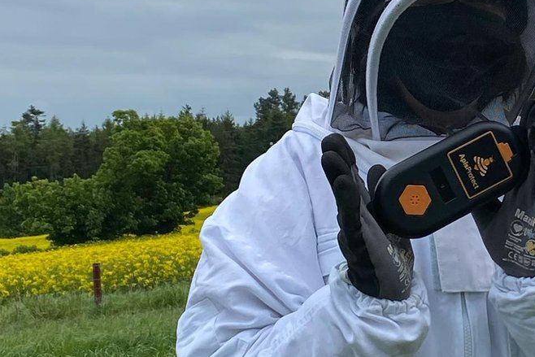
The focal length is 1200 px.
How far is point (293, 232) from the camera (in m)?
1.454
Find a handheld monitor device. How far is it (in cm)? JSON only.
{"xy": [449, 180], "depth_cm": 131.7}
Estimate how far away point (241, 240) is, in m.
1.457
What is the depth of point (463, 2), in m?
1.444
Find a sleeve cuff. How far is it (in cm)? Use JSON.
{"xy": [378, 303], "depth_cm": 129.5}
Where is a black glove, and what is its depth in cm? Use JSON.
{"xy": [532, 206], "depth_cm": 131.3}
